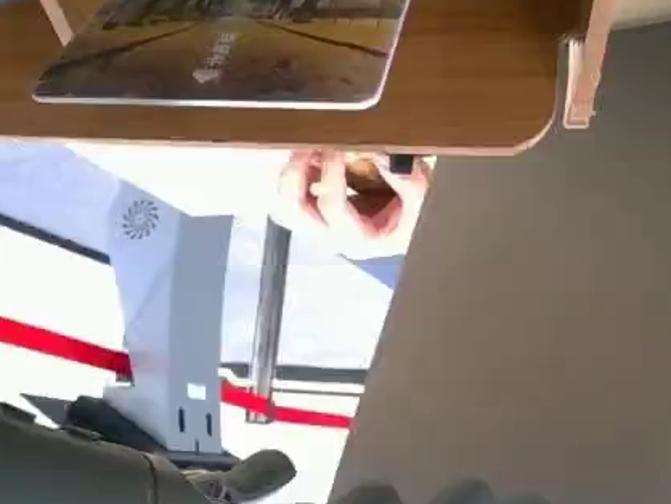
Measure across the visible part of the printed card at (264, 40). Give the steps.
True span ~ 5.7 cm
Opposite edges: (66, 40), (397, 40)
Apparent span = 397 - 66 = 331 px
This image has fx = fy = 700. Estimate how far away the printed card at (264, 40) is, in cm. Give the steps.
Distance = focal length * true span / apparent span = 700 * 5.7 / 331 = 12.1 cm
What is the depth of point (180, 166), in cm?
53.1
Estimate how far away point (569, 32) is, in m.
0.143
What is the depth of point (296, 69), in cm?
10.7
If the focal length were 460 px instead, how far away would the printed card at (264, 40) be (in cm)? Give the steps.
Distance = focal length * true span / apparent span = 460 * 5.7 / 331 = 7.9 cm
